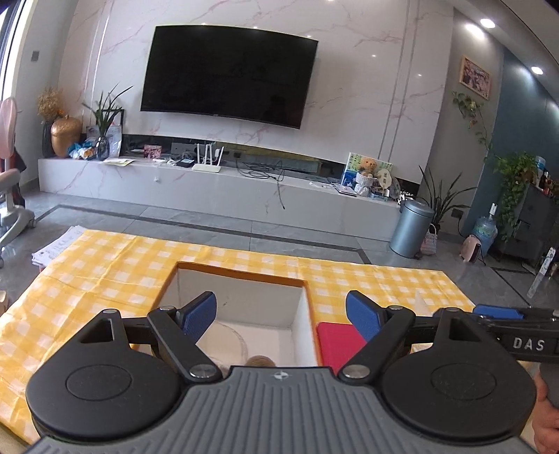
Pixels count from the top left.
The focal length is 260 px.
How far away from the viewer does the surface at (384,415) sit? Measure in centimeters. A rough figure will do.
Somewhere near 5 cm.
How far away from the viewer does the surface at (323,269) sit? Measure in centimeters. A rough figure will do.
Somewhere near 63 cm.
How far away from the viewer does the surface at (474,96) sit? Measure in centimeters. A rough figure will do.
Somewhere near 156 cm.
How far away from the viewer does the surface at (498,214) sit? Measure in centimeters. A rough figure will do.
Somewhere near 196 cm.
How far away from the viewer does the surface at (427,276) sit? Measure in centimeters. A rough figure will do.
Somewhere near 68 cm.
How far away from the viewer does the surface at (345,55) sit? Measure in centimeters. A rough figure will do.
Somewhere near 146 cm.
